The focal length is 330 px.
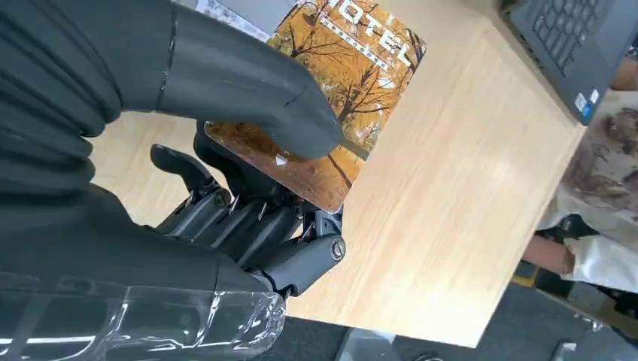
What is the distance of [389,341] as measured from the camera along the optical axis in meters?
1.49

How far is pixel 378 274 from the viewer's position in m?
0.35

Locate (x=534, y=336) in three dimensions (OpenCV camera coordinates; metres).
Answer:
(1.608, 1.146, 2.408)

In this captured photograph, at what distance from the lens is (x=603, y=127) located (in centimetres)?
70.2

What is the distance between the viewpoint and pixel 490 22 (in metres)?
0.33

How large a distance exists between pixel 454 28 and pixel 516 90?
13.2cm

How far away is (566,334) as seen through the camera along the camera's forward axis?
2692 mm

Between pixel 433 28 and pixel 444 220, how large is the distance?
0.21m

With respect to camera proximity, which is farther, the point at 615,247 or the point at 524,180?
the point at 615,247

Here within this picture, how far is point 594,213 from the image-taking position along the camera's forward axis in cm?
70.8

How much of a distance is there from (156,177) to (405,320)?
32.8 centimetres

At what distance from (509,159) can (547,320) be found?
2.74 m

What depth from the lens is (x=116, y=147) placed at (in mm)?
200

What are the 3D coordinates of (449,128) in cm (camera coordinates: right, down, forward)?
(13.9, -5.9, 34.6)

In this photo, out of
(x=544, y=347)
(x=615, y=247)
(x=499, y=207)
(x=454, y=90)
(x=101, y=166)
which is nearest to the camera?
(x=101, y=166)

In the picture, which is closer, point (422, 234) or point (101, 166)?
point (101, 166)

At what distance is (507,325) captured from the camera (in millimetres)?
2158

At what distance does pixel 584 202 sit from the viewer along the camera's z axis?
71.4 cm

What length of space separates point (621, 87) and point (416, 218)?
0.70 m

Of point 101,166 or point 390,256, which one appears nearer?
point 101,166

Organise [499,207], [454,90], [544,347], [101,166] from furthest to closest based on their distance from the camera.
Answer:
[544,347] > [499,207] > [454,90] > [101,166]

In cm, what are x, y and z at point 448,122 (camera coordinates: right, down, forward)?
(13.7, -6.4, 34.4)

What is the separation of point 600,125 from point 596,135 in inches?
0.98
